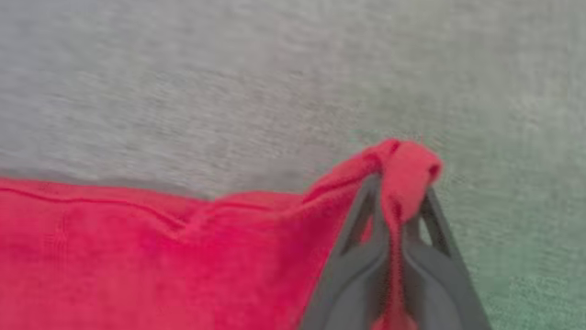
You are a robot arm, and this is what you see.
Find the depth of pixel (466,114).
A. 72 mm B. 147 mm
B.
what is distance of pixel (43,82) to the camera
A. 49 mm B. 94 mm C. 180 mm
C.
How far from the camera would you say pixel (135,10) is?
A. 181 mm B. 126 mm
A.
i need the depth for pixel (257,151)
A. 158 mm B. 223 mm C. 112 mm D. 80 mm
A.
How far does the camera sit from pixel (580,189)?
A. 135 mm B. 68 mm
A.
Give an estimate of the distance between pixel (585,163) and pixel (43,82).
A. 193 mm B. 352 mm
A.
